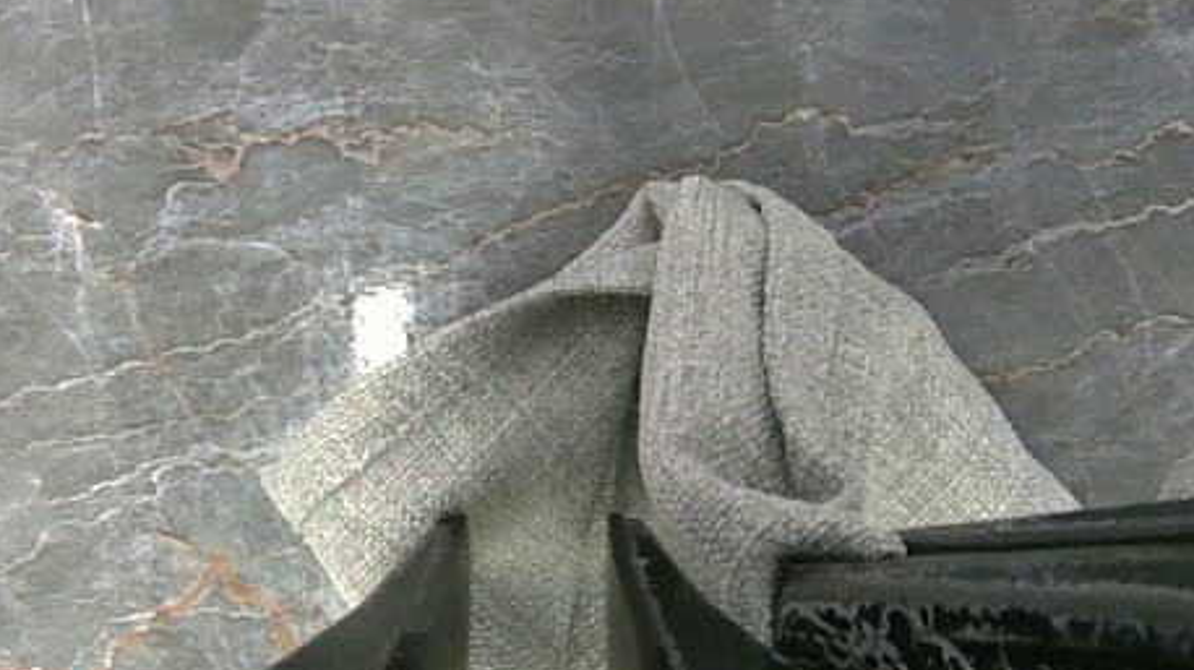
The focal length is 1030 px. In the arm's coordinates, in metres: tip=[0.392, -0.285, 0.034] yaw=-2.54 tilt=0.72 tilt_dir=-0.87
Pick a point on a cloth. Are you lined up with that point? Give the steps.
Cloth: at (715, 379)
Spot straight below the gripper: (541, 533)
Gap right in the image ≈ 0.023 m
Gap up in the image ≈ 0.029 m
Image right, in the arm's axes = (cos(yaw), sin(yaw)) = (cos(-2.54), sin(-2.54)) = (-0.824, -0.566)
Image up, in the arm's axes = (-sin(yaw), cos(yaw)) = (0.566, -0.824)
Move = gap right × image right + gap up × image up = 0.023 × (-0.824, -0.566) + 0.029 × (0.566, -0.824) = (-0.003, -0.037) m
Target = tip + move = (0.392, -0.285) + (-0.003, -0.037) = (0.389, -0.322) m
Distance to move = √((-0.003)² + (-0.037)²) = 0.037 m
Lined up (within 0.02 m)? 0.037 ≥ 0.02, so no
